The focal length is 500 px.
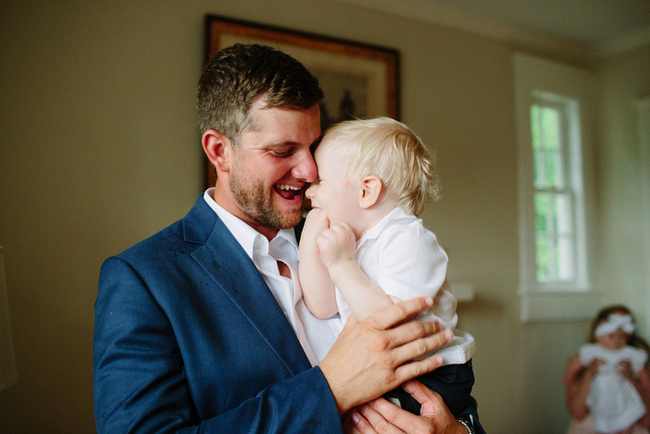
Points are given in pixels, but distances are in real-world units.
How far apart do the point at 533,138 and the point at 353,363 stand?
12.7ft

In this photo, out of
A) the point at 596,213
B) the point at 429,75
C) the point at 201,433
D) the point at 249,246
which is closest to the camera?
the point at 201,433

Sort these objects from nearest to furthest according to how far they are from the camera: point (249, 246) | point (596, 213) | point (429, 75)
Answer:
point (249, 246) → point (429, 75) → point (596, 213)

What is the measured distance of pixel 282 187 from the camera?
4.87 feet

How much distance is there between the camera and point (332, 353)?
3.78 ft

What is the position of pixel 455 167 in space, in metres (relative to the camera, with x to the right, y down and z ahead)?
(1.02, -0.38, 3.90)

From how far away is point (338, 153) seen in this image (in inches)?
56.8

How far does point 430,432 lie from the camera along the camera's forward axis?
3.76 feet

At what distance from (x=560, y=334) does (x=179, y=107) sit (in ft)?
11.7

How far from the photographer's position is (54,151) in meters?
2.60

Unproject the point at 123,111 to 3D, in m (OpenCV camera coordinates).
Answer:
(-1.12, -0.59, 2.79)

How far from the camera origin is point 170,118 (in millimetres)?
2914

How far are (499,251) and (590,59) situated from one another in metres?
2.20

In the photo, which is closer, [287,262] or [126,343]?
[126,343]

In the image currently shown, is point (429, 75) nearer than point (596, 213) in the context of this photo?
Yes

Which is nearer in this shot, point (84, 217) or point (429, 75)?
point (84, 217)

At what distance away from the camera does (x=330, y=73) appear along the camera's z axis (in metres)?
3.40

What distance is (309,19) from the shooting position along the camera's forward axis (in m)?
3.40

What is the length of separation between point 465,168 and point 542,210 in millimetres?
987

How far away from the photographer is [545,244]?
174 inches

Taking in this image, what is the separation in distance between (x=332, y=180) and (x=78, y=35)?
80.1 inches

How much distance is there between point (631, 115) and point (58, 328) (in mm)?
4695

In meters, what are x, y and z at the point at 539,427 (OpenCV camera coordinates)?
(1.76, 1.73, 4.12)
